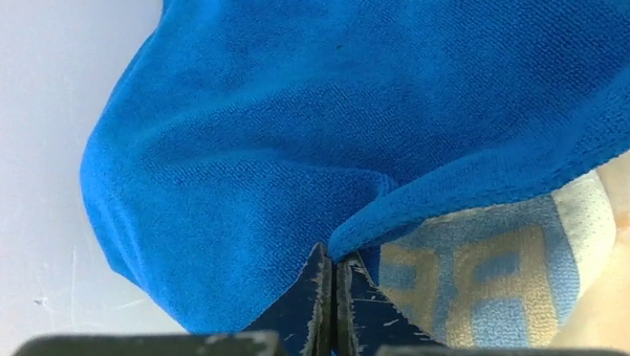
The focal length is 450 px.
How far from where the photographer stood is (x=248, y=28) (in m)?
0.204

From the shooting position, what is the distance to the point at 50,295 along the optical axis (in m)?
0.281

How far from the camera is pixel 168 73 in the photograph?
212 millimetres

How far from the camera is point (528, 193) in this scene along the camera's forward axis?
0.122 metres

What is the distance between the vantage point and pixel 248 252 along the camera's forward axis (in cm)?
16.3

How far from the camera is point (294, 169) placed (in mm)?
166

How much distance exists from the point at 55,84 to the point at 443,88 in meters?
0.243

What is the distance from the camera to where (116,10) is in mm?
309

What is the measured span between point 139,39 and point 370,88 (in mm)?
212

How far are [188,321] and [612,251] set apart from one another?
5.92 inches

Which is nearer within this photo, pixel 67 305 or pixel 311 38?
pixel 311 38

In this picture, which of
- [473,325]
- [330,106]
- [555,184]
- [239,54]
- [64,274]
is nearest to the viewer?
[555,184]

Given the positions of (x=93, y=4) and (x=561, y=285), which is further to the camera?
(x=93, y=4)

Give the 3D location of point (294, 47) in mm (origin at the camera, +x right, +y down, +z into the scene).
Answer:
(-8, -54, 192)

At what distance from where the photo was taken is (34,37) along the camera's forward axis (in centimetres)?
28.0

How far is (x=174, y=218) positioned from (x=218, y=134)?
0.038 m

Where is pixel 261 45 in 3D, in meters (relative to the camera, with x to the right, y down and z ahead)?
(-0.023, -0.057, 0.199)

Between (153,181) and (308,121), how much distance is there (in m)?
0.069

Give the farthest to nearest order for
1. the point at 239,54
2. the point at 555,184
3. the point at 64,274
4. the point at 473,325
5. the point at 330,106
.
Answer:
the point at 64,274, the point at 239,54, the point at 330,106, the point at 473,325, the point at 555,184

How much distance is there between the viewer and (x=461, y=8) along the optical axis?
0.152 metres

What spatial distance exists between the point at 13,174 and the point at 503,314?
0.275 meters

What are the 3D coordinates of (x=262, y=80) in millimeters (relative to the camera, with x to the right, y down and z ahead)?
(-22, -41, 192)

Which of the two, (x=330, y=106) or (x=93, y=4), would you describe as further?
(x=93, y=4)
